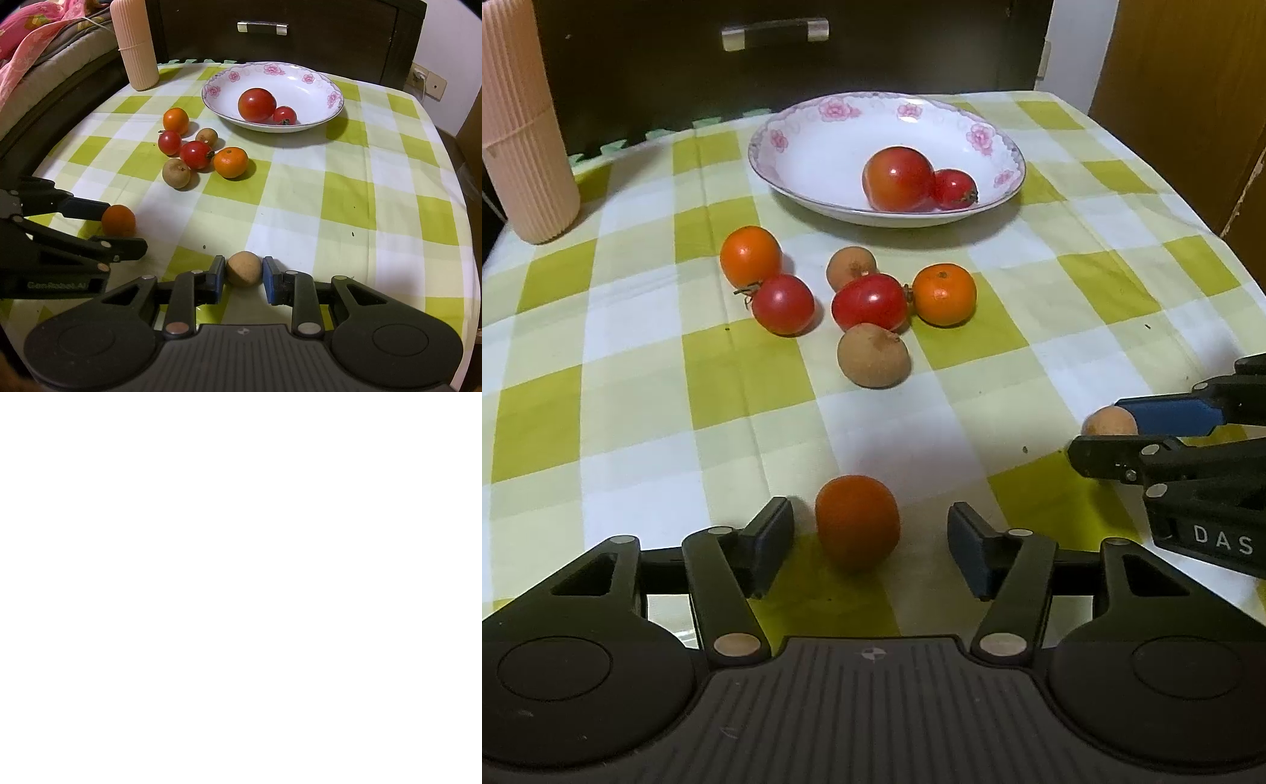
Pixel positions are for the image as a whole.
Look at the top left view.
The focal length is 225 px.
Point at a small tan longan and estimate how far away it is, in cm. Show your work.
Pixel: (243, 268)
Opposite edges: (244, 250), (244, 287)
Size in pixels = 287 - 250 = 37 px
True size ≈ 2.3 cm
Distance = focal length * true size / size in pixels = 225 * 2.3 / 37 = 14.0 cm
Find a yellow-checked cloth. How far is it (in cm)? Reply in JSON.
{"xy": [331, 196], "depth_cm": 20.0}
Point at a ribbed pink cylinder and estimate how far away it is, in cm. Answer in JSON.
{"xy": [134, 45], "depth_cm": 25.5}
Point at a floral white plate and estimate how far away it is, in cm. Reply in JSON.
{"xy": [301, 84], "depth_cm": 29.1}
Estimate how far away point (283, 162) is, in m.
0.226
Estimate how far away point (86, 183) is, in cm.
22.0
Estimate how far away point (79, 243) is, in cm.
10.2
